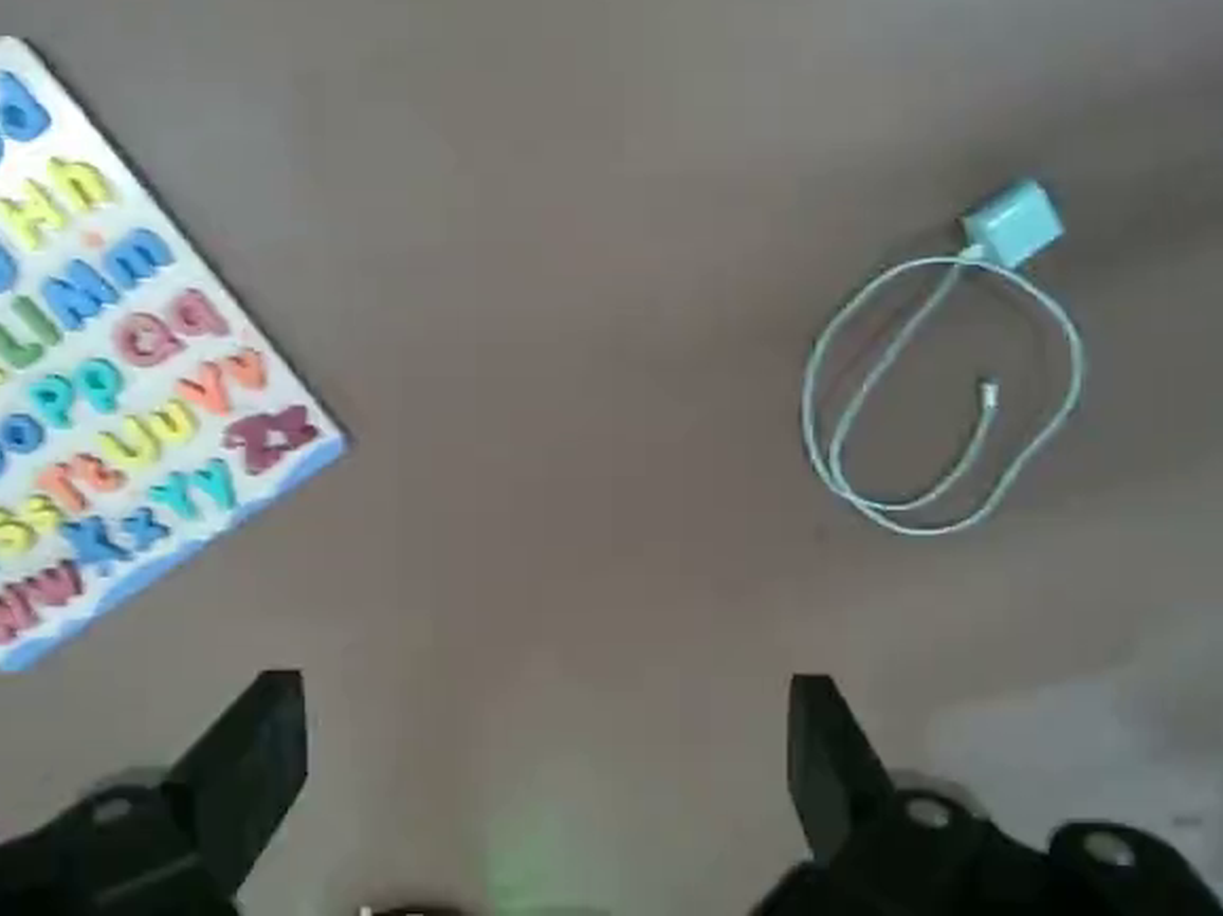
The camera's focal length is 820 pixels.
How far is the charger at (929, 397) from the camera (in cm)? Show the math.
Physical span ≈ 19.7 cm
Edges: (834, 493), (1039, 288)
Span in pixels = √((1039 − 834)² + (493 − 288)²) = 290 px
Depth = focal length × physical span / span in pixels = 820 × 19.7 / 290 = 55.7 cm
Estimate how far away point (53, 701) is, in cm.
58.6
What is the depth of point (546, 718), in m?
0.624
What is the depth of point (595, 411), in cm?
55.6
